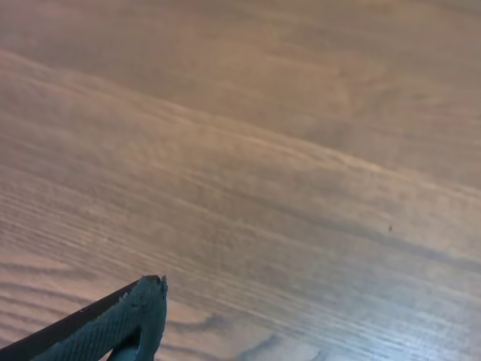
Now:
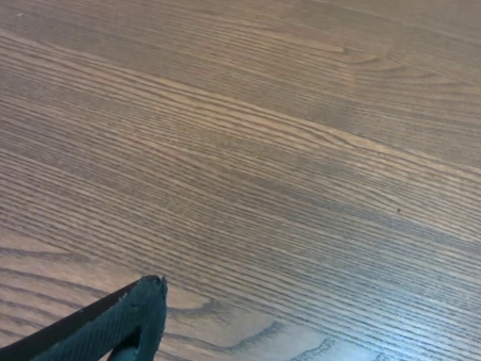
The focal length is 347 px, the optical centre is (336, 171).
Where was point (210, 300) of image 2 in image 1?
[212, 315]
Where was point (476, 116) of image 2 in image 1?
[466, 136]
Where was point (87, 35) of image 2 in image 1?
[96, 59]
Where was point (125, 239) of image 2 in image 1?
[132, 256]
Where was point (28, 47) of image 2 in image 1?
[40, 71]
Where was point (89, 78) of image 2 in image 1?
[98, 101]
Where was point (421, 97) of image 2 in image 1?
[414, 118]
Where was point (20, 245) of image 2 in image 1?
[34, 263]
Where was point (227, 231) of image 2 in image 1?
[228, 249]
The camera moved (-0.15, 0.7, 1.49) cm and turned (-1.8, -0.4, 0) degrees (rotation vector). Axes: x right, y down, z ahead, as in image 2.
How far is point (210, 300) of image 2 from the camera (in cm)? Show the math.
In image 1: (212, 315)
Lens distortion: small
With the camera's turn undone = (212, 315) rotated by (1.8, 0.4, 0) degrees = (216, 302)
Shift in x = 216 - 210 = 6 px, too small to triangulate
Depth ≈ 19.8 cm
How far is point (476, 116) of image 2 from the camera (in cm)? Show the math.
In image 1: (466, 136)
Lens distortion: small
With the camera's turn undone = (466, 136) rotated by (1.8, 0.4, 0) degrees = (469, 125)
Shift in y = 125 - 116 = 9 px, too small to triangulate
Depth ≈ 33.5 cm
